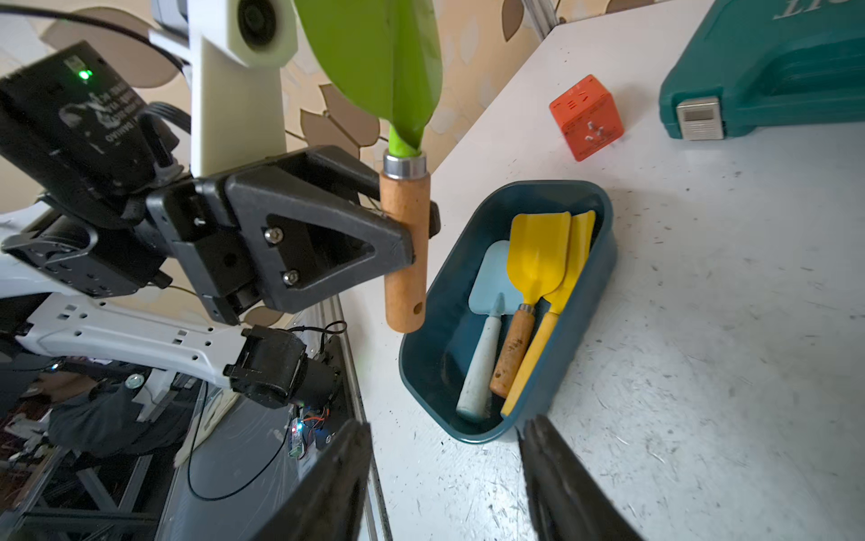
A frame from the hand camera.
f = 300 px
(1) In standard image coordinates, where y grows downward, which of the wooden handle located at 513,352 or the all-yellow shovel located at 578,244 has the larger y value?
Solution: The wooden handle.
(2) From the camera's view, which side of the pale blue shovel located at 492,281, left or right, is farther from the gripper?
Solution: Right.
